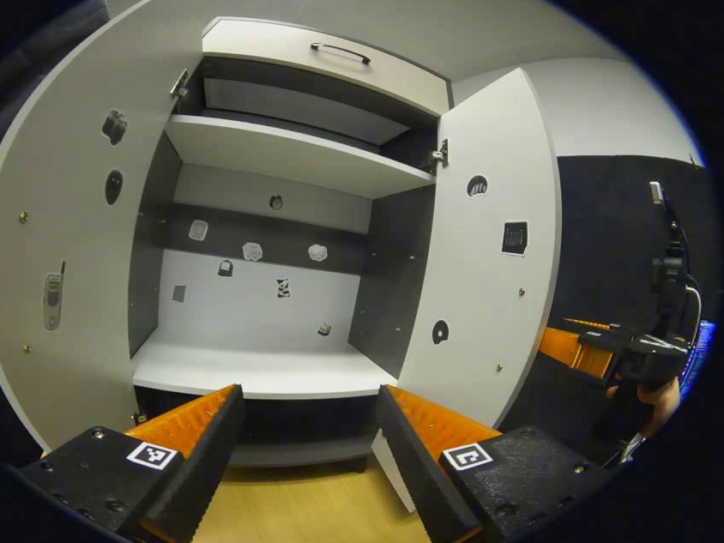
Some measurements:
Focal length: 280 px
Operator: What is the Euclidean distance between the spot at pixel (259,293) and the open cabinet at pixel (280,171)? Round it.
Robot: That's roughly 12 inches.
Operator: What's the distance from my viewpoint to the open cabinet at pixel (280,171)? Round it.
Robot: Maybe 21 inches.
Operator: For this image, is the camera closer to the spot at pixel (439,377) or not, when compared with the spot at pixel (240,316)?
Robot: Yes.
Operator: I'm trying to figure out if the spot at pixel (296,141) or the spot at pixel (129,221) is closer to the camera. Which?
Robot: The closer one is the spot at pixel (129,221).
